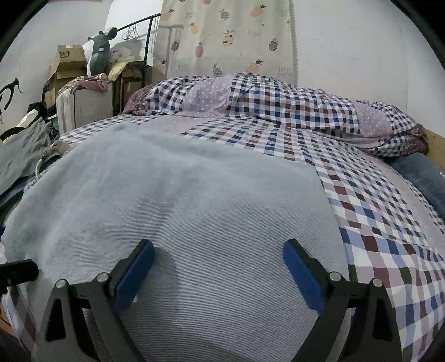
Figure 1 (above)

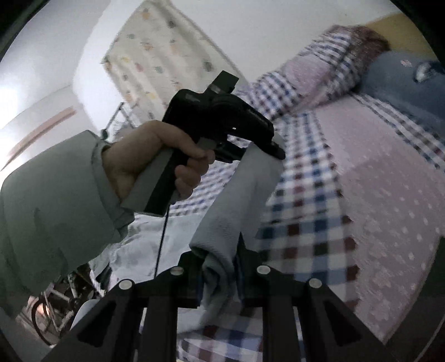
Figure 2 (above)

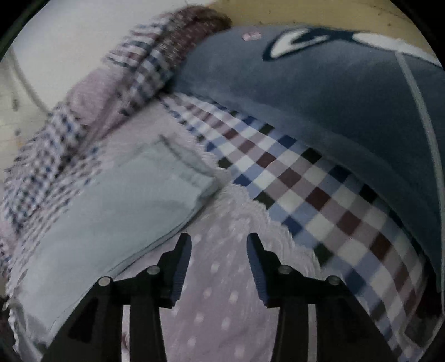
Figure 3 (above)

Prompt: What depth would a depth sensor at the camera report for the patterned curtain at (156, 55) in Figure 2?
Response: Approx. 114.2cm

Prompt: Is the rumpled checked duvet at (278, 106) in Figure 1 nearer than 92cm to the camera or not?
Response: Yes

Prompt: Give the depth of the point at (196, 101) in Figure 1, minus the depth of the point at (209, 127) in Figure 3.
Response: 39.0cm

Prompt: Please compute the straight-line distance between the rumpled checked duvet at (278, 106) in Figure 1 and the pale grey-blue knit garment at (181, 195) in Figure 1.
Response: Approx. 74.5cm

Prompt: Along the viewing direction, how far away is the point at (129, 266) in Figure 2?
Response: Approx. 44.5cm

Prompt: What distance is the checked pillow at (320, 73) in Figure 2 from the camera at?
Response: Approx. 54.3cm

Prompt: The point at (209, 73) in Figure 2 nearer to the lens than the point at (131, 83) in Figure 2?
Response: Yes

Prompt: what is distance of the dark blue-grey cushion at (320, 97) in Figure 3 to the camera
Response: Approx. 15.2cm

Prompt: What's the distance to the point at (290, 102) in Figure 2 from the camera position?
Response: Approx. 69.0cm

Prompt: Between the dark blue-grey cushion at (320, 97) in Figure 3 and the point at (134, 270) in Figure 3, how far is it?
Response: Approx. 32.4cm

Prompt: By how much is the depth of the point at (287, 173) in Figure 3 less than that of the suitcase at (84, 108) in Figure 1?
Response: 55.8cm

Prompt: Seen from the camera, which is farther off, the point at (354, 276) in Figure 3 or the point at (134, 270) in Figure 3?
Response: The point at (134, 270) in Figure 3

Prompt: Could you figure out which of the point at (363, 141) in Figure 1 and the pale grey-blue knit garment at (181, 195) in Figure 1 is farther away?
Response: The point at (363, 141) in Figure 1

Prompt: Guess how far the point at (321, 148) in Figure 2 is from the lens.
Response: Approx. 41.6cm

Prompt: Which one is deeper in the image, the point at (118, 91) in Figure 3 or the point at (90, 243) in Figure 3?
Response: The point at (118, 91) in Figure 3

